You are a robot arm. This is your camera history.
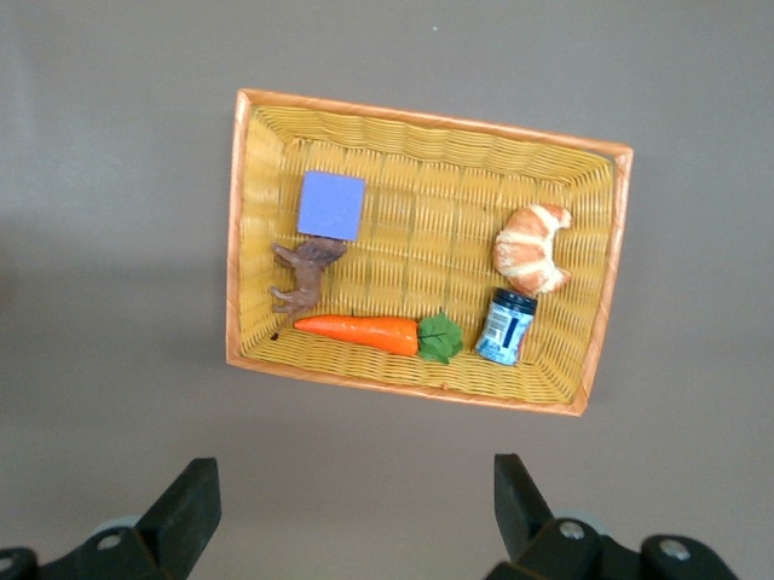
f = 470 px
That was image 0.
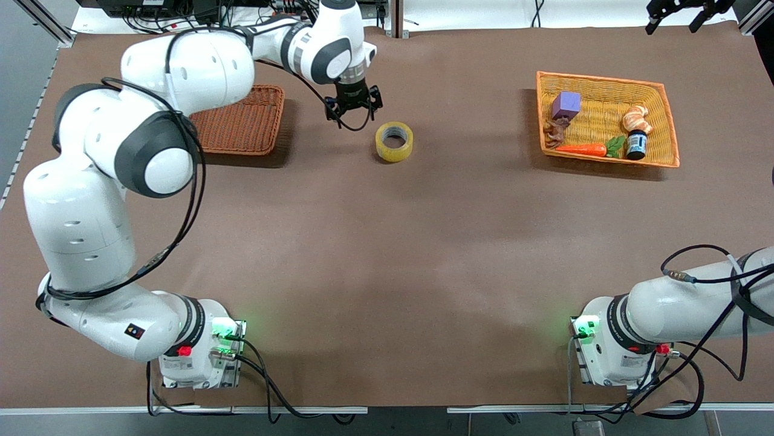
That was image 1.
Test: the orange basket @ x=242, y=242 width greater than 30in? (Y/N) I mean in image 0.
N
